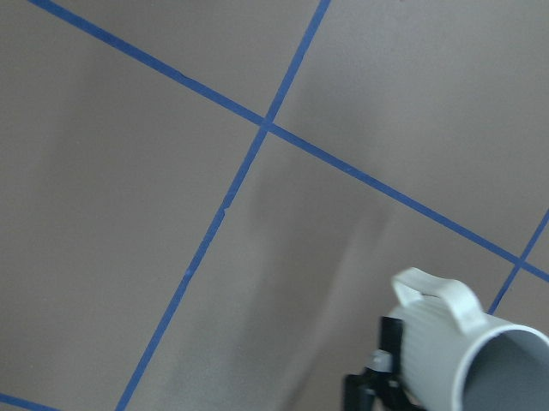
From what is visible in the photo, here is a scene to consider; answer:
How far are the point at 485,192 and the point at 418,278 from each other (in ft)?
0.78

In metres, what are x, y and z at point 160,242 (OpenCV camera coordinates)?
(-0.123, 0.038, 0.432)

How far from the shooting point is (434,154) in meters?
0.48

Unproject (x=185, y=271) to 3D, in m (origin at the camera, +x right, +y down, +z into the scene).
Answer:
(-0.099, 0.071, 0.445)

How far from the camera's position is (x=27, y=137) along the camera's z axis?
1.260 ft

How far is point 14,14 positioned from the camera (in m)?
0.36

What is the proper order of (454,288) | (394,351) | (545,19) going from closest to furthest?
(454,288) < (394,351) < (545,19)

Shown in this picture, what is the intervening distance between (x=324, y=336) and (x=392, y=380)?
0.18m

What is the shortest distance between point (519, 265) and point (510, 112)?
0.21 metres

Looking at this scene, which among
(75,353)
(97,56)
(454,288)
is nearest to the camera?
(454,288)

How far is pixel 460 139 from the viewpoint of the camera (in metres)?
0.48

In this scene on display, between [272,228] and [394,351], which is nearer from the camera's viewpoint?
[394,351]

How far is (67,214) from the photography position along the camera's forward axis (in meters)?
0.41

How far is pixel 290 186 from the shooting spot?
0.45m

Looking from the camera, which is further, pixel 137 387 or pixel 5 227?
pixel 137 387

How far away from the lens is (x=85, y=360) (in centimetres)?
44.1

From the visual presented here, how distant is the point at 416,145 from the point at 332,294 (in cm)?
20.6

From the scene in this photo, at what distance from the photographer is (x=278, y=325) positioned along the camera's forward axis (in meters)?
0.48

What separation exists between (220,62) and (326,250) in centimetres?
24.1

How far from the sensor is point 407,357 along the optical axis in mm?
315

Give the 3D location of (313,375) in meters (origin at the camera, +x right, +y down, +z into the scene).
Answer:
(0.049, 0.213, 0.507)

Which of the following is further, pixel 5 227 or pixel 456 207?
pixel 456 207

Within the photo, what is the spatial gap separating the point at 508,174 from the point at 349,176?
0.21 m
